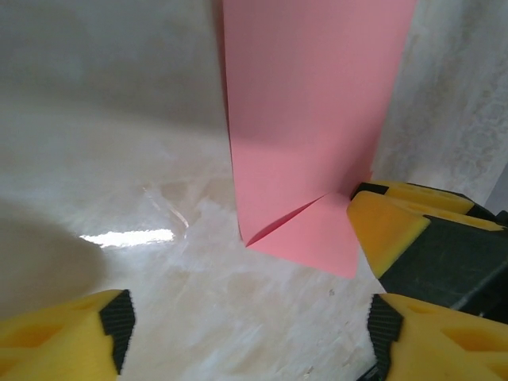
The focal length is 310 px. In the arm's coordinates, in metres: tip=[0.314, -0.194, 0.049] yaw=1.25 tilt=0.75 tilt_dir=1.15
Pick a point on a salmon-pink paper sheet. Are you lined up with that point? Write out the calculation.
Salmon-pink paper sheet: pixel (313, 63)
Going straight down, the gripper lands at: (186, 249)
Gap right in the picture ~ 0.062 m
Gap up in the picture ~ 0.060 m
Picture right, in the arm's axes = (cos(yaw), sin(yaw)) = (cos(1.25), sin(1.25)) = (0.315, 0.949)
Picture up, in the arm's axes = (-sin(yaw), cos(yaw)) = (-0.949, 0.315)
Move = gap right * picture right + gap up * picture up = 0.062 * (0.315, 0.949) + 0.060 * (-0.949, 0.315) = (-0.037, 0.078) m
New position = tip + move = (0.314, -0.194) + (-0.037, 0.078) = (0.277, -0.116) m
Distance to move = sqrt((-0.037)**2 + 0.078**2) = 0.086 m
Lined up (within 0.02 m)? 0.086 >= 0.02, so no
